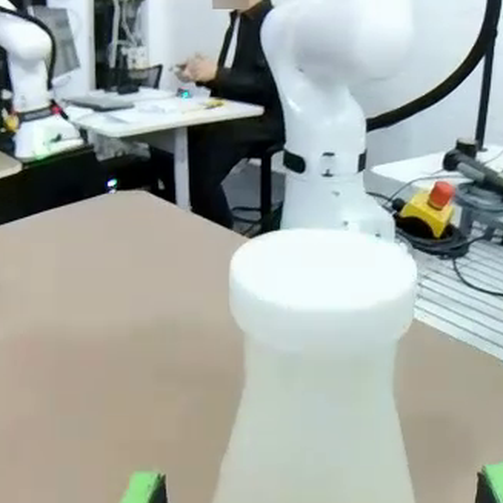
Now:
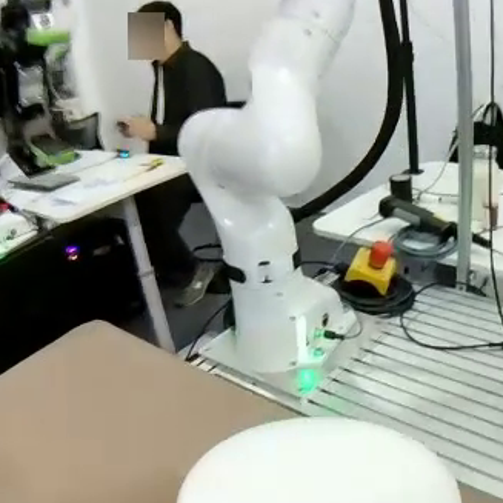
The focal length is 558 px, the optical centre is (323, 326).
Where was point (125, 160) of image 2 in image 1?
[185, 99]
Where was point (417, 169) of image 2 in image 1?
[481, 147]
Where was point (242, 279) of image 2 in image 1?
[301, 168]
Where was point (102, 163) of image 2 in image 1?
[161, 99]
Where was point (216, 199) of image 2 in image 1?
[291, 84]
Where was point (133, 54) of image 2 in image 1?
[215, 1]
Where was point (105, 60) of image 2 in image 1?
[177, 15]
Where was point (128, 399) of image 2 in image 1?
[158, 249]
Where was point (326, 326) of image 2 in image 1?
hidden
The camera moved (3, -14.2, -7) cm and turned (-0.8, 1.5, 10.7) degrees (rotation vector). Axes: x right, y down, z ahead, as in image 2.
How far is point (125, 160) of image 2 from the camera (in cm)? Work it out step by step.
Same point in image 1: (185, 99)
Lens distortion: too large to triangulate
Estimated depth: about 213.1 cm
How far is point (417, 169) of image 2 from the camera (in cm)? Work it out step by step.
Same point in image 1: (481, 147)
Lens distortion: too large to triangulate
Estimated depth: about 152.2 cm
